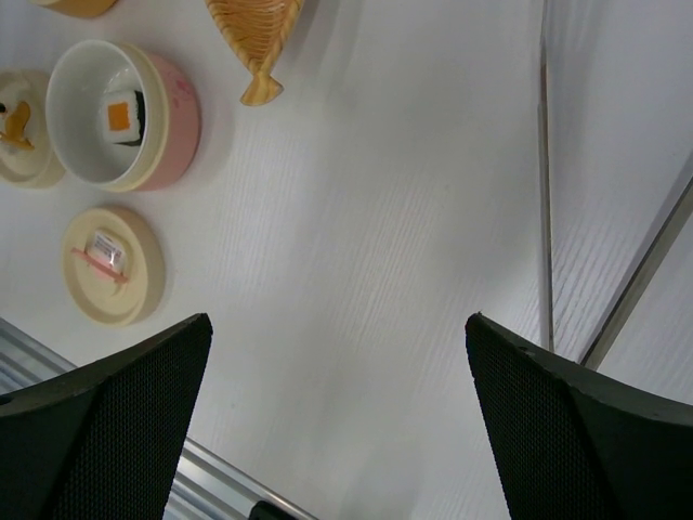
Prompt: Could you estimate how far the sushi-like roll is from the fingertips of the gripper? No need to be exact.
Response: approx 291 millimetres

Prompt: Which side would I find the orange boat-shaped dish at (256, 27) on relative to my fingers, left or right?
Response: Left, I think.

Prompt: The pink handle, left of the hand or right of it?
Response: Confirmed: left.

Prompt: By how much should the gripper move forward to bring its tips level with the orange boat-shaped dish? No need to be exact.
Response: 242 millimetres.

